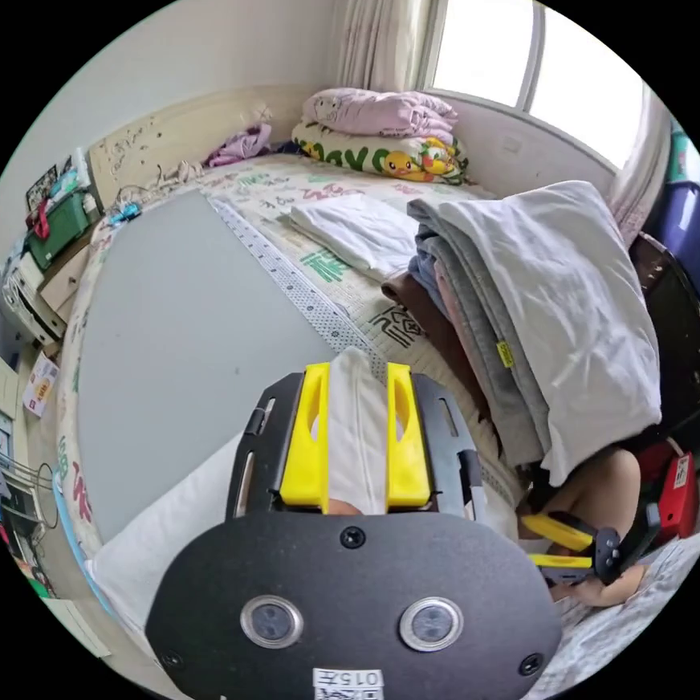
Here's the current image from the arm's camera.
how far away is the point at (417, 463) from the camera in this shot About 7 cm from the camera.
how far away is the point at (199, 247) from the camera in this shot About 49 cm from the camera.
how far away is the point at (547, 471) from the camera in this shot About 20 cm from the camera.
